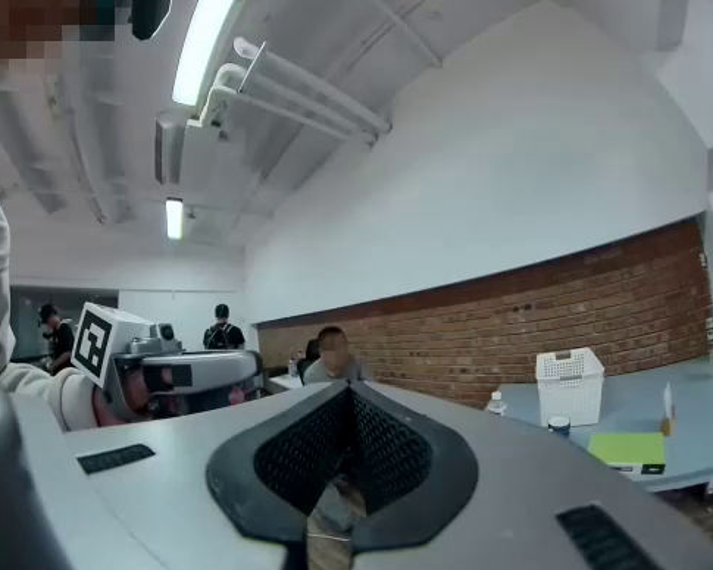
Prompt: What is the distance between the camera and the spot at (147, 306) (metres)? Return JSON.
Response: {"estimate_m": 2.955}

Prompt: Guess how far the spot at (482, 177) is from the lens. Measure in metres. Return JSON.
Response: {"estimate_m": 1.148}

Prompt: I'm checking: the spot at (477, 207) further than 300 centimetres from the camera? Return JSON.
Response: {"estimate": false}

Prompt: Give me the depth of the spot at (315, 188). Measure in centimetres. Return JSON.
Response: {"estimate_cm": 243.7}

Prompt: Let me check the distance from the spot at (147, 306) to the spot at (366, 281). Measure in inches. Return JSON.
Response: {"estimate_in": 151.5}

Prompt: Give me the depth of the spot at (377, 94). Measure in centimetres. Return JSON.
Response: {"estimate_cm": 157.9}

